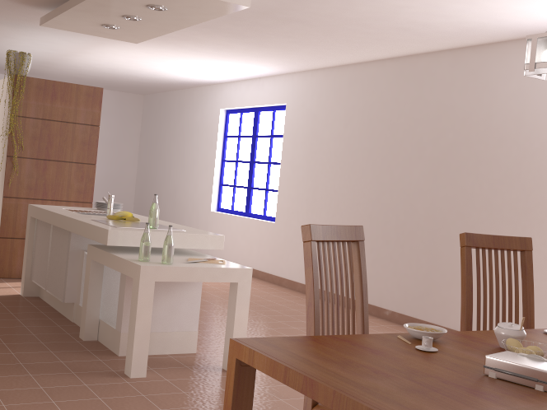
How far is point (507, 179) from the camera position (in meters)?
5.82

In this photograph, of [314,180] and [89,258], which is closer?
[89,258]

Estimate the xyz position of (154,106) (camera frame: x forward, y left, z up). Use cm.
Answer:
(1223, 201, 166)

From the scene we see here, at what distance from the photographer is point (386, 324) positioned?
667cm

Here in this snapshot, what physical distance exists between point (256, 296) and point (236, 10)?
3.39 meters

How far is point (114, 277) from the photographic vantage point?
15.7 feet

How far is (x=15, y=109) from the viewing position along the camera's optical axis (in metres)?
7.06

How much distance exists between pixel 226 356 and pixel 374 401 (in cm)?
305

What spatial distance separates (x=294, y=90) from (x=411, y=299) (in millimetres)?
3064

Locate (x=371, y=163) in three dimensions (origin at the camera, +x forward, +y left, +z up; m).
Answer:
(7.27, -0.97, 0.41)

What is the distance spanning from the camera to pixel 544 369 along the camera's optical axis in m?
1.83

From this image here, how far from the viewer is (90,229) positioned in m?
4.83

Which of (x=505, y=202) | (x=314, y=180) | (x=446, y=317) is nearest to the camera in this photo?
(x=505, y=202)

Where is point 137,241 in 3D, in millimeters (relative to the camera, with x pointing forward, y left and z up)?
(4634, 862, -233)

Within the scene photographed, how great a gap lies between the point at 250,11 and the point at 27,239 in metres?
2.74

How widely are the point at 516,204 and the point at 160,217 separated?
703 centimetres

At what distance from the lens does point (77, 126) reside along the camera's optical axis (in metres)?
7.40

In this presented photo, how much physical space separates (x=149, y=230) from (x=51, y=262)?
1.38 m

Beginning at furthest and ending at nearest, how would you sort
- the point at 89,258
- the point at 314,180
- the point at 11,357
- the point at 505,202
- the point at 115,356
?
1. the point at 314,180
2. the point at 505,202
3. the point at 89,258
4. the point at 115,356
5. the point at 11,357

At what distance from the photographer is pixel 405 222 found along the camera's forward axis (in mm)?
6787

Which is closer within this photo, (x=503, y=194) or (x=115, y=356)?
(x=115, y=356)

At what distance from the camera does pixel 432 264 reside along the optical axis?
646 centimetres
